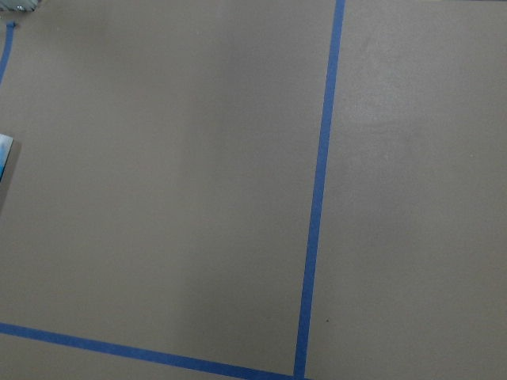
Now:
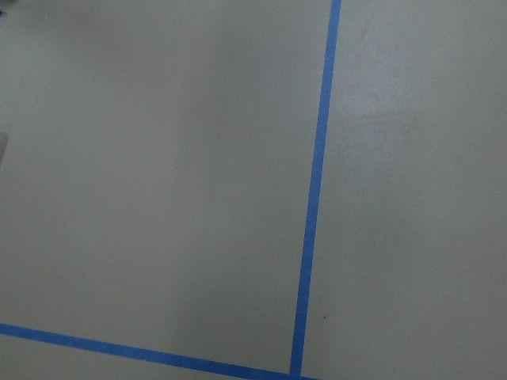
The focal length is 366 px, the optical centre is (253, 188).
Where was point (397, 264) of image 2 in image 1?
[398, 269]
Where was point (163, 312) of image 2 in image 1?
[171, 315]
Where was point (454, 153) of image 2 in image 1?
[453, 161]
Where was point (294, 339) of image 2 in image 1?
[297, 342]
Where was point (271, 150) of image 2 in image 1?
[275, 158]
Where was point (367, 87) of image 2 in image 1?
[369, 97]
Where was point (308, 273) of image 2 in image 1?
[311, 278]
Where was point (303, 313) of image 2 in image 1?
[307, 316]
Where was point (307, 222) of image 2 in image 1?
[311, 228]
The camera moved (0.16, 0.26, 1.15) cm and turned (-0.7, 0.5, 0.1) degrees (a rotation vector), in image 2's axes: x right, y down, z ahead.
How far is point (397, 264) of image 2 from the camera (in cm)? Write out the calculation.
Same point in image 1: (398, 269)
Lens distortion: small
Without the rotation = (398, 269) rotated by (0.7, -0.5, -0.1) degrees = (394, 264)
Shift in x = 394 - 397 = -3 px, too small to triangulate
Depth ≈ 33.0 cm
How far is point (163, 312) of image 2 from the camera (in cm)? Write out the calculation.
Same point in image 1: (171, 315)
Lens distortion: small
Without the rotation = (171, 315) rotated by (0.7, -0.5, -0.1) degrees = (168, 310)
Shift in x = 168 - 163 = 5 px, too small to triangulate
Depth ≈ 34.7 cm
